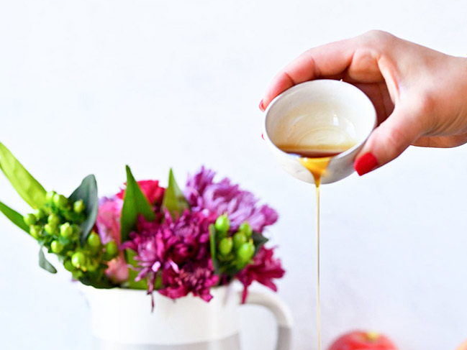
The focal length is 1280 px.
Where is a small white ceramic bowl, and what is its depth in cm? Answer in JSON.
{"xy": [318, 123], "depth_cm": 94.9}
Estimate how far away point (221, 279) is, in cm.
106.6
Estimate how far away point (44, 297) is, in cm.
133.4
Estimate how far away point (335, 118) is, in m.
0.947
